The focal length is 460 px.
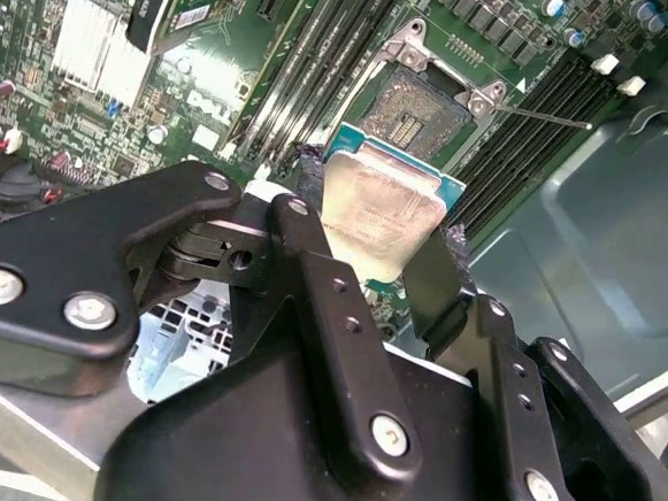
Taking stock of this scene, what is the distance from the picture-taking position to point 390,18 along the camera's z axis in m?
0.228

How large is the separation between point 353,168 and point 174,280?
6.4cm

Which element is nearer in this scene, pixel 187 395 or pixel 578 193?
pixel 187 395

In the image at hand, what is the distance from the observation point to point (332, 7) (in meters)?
0.223

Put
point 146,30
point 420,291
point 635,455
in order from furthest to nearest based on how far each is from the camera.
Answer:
point 146,30
point 420,291
point 635,455

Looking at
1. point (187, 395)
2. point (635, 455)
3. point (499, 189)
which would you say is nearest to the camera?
point (187, 395)

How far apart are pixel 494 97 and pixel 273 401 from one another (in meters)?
0.231

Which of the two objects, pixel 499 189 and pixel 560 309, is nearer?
pixel 560 309

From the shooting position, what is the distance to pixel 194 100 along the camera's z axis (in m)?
0.257

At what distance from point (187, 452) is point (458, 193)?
0.116 metres

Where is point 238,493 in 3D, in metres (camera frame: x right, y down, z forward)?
(-0.011, 0.028, 0.053)

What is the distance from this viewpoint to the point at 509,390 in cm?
8.5

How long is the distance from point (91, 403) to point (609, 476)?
0.094 meters

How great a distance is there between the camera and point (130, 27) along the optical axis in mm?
175

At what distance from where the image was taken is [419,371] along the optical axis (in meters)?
0.088

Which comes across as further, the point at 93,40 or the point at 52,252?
the point at 93,40

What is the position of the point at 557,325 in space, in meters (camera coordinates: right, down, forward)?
(0.108, 0.037, 0.219)

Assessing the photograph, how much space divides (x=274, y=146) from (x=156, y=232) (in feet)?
0.629

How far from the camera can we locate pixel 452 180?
14.4 centimetres

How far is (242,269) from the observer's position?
106mm

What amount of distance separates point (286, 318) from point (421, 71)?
0.635 ft

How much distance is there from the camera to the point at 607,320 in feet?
0.645

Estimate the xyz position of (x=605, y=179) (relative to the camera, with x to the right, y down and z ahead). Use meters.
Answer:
(0.145, -0.038, 0.241)
